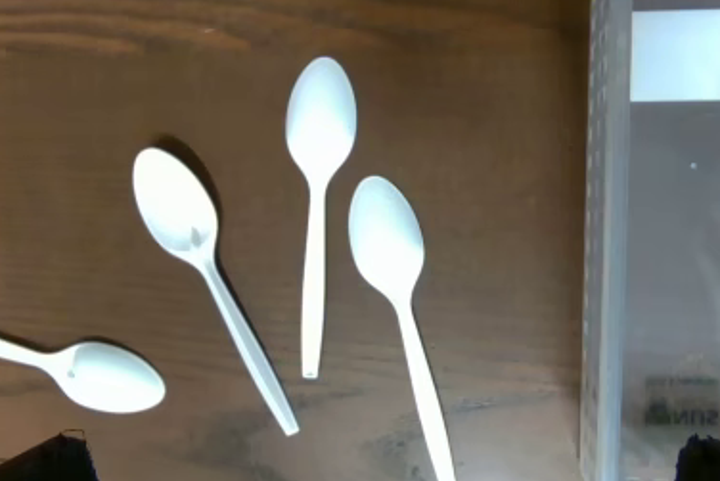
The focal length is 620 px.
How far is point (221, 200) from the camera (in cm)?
33.5
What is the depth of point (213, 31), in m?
0.332
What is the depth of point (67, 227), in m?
0.344
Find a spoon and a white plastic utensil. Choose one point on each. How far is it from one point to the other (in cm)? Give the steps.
Spoon: pixel (383, 229), depth ≈ 32.5 cm
White plastic utensil: pixel (171, 194), depth ≈ 32.5 cm
Gap across the image ≈ 11.2 cm
Depth gap = 32.5 − 32.5 = 0.0 cm
Straight-line distance = √(gap across the image² + depth gap²) = √(11.2² + 0.0²) = 11.2 cm
